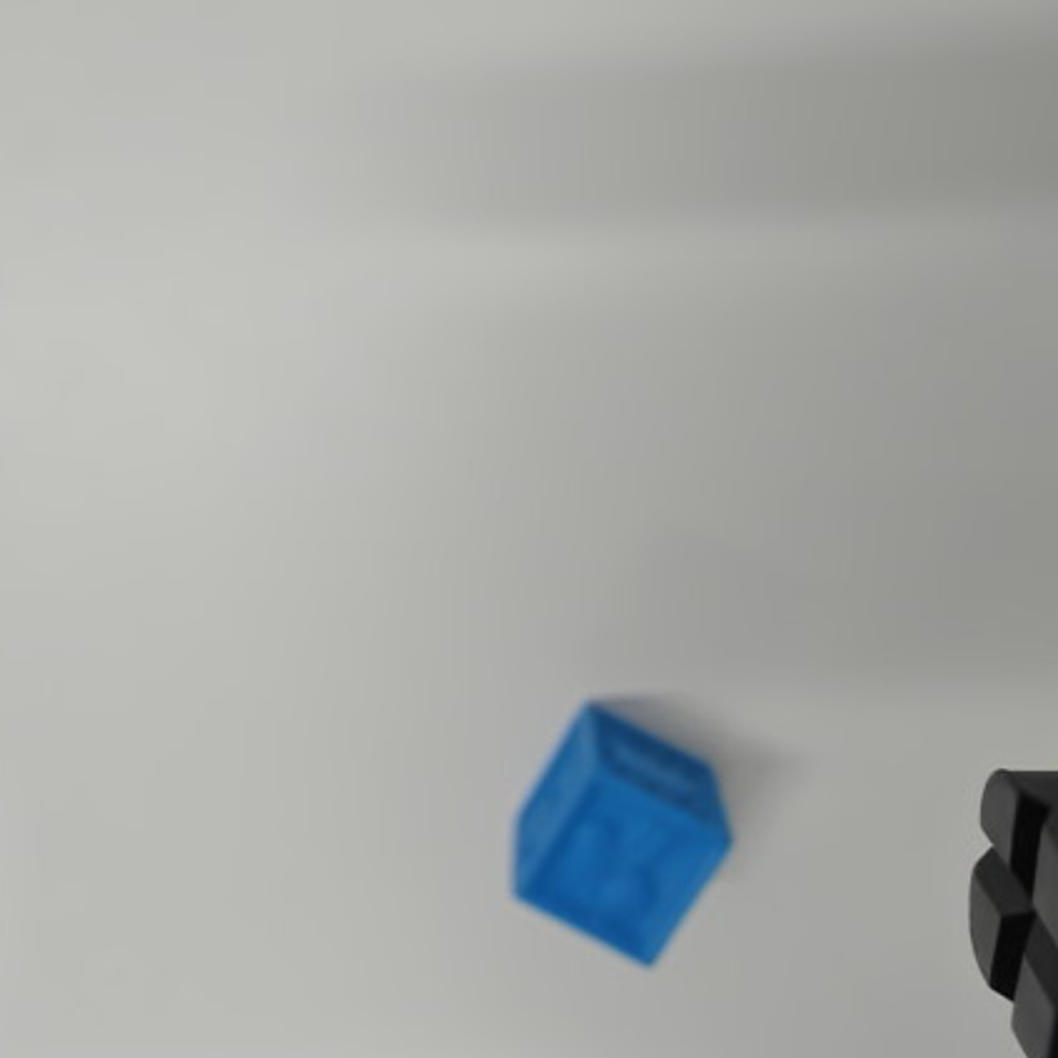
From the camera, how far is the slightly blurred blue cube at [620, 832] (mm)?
417 mm.

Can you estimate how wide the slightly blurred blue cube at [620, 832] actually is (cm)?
6.9 cm, roughly.

